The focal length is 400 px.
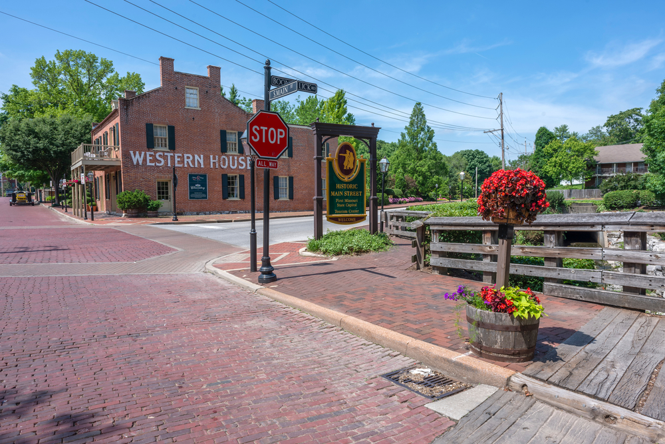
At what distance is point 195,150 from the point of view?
2908 cm

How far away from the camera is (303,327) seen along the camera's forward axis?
5402 millimetres

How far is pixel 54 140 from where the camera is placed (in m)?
40.6

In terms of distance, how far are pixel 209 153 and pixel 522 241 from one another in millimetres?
23777

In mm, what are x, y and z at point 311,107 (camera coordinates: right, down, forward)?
(-3041, -16606, 57594)

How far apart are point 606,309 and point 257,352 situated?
4502 millimetres

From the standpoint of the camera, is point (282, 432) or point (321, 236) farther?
point (321, 236)

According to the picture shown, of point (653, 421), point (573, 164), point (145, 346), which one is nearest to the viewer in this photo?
point (653, 421)

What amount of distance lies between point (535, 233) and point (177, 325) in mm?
15166

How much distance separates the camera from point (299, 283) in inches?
303

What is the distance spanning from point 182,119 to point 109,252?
18341 millimetres

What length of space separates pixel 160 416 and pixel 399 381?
2.10m

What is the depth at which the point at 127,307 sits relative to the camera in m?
6.31

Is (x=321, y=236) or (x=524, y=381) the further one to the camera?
(x=321, y=236)

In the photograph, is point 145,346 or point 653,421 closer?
point 653,421

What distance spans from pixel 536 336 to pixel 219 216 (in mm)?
26437

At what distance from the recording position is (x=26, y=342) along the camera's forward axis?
4699mm

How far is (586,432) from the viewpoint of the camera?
9.02ft

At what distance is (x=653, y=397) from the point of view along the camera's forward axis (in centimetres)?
298

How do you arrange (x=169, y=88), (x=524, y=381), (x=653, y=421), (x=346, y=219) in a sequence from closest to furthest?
1. (x=653, y=421)
2. (x=524, y=381)
3. (x=346, y=219)
4. (x=169, y=88)

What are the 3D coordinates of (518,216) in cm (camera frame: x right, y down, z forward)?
(182, -5, 389)

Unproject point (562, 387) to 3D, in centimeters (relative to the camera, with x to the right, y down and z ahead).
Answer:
(185, 133, 318)

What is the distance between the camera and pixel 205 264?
1058cm
